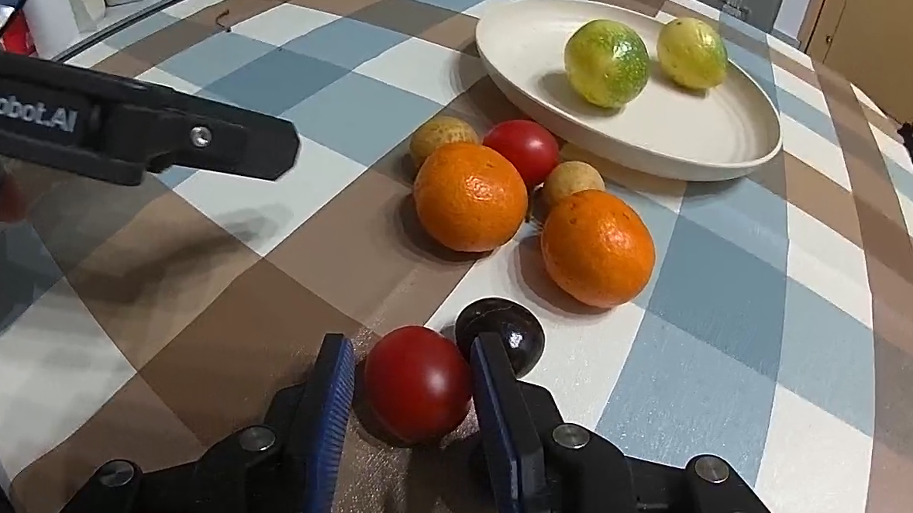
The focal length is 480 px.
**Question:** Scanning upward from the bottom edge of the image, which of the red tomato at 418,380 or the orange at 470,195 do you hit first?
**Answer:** the red tomato

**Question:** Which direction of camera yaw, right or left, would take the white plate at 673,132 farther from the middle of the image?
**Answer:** left

